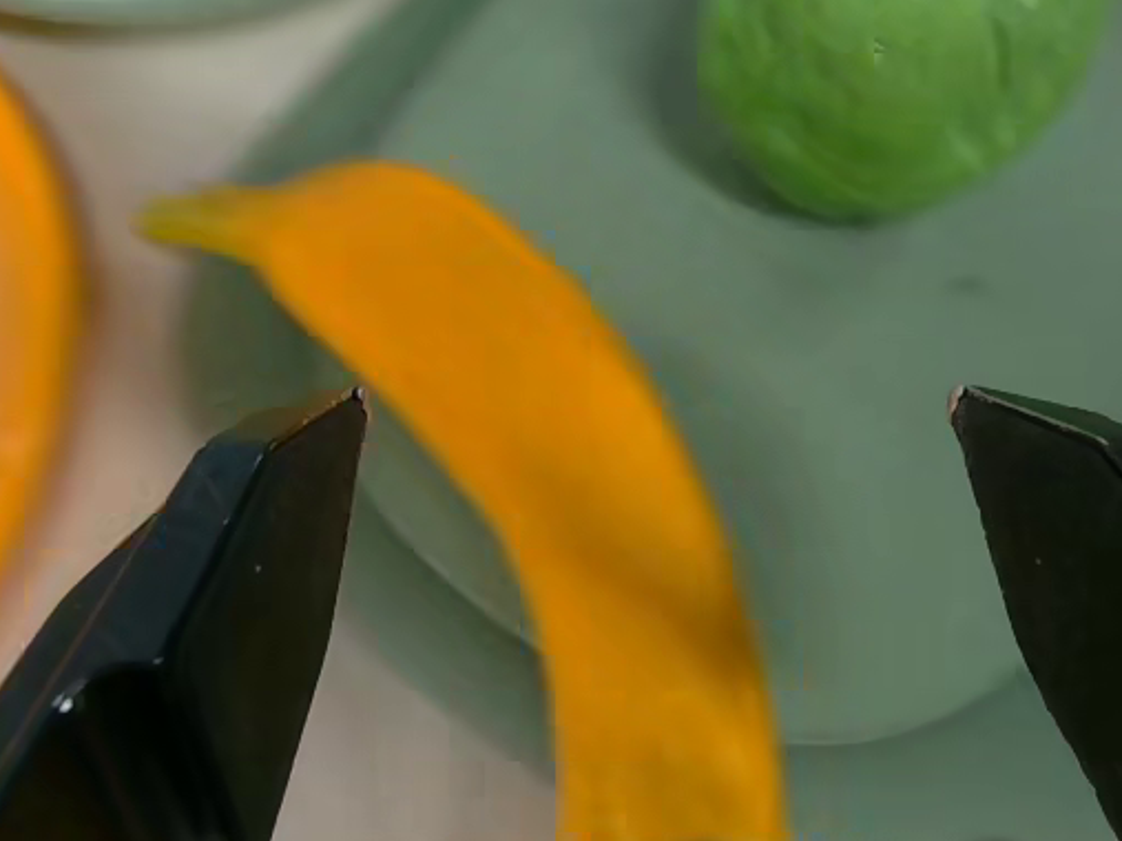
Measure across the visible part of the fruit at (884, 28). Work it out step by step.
Real size ~ 6.3 cm
Endpoints: (702, 28), (1100, 28)
Apparent size = 1100 - 702 = 398 px
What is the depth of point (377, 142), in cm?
18.1
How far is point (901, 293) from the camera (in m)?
0.17
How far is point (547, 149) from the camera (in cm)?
18.3
